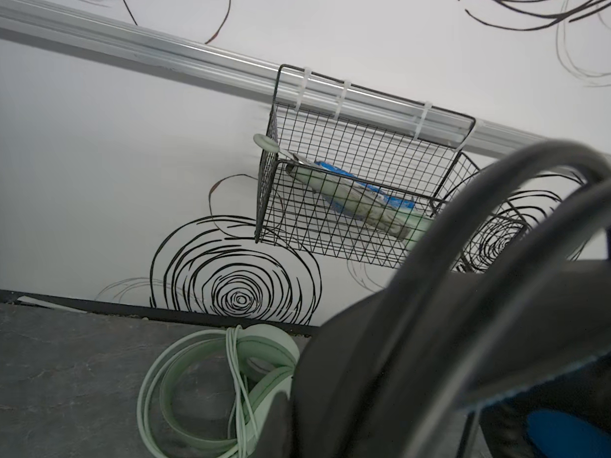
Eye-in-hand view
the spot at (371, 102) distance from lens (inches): 16
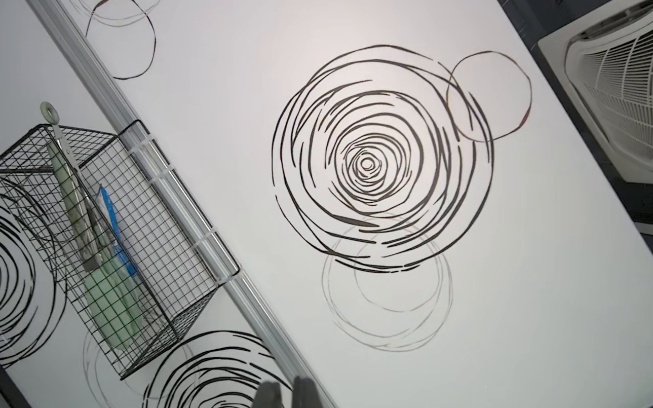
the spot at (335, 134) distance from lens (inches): 20
